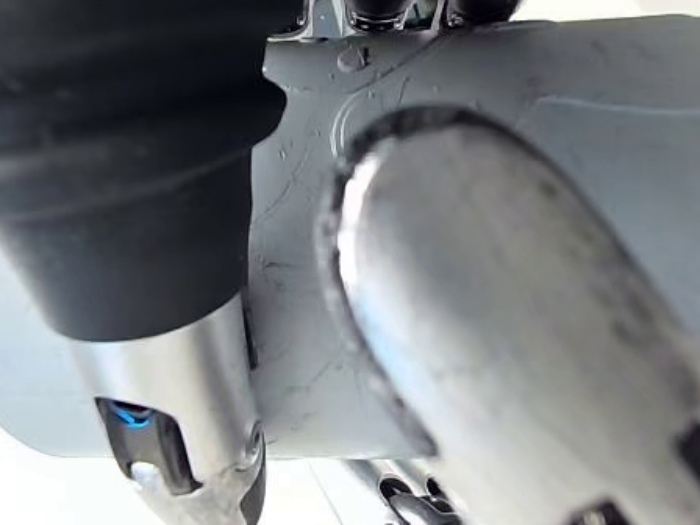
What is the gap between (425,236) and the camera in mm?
67

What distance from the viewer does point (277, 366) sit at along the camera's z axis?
0.264 feet

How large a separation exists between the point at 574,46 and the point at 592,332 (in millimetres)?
50

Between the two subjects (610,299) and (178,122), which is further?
(610,299)

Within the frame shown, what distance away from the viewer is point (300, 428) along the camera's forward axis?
0.084m

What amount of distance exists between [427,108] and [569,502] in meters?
0.062

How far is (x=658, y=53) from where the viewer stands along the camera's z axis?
0.276 ft

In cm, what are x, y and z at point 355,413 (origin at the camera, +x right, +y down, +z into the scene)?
(0.1, 2.7, 8.5)

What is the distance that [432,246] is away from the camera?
0.067 metres

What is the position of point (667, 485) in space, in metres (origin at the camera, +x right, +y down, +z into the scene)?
(0.043, 0.031, 0.070)

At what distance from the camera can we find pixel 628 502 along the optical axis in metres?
0.070

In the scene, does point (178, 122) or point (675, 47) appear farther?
point (675, 47)

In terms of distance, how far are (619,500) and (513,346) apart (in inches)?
1.07

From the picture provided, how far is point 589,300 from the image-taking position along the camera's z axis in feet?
0.222

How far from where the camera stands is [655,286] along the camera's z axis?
0.078 meters

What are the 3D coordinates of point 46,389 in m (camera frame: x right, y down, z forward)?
(-0.056, 0.023, 0.083)

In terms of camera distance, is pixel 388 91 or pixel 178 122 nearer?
pixel 178 122

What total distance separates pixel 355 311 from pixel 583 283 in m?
0.032

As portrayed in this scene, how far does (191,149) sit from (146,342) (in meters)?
0.026

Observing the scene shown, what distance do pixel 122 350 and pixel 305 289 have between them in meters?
0.030

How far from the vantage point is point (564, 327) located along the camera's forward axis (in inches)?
2.60
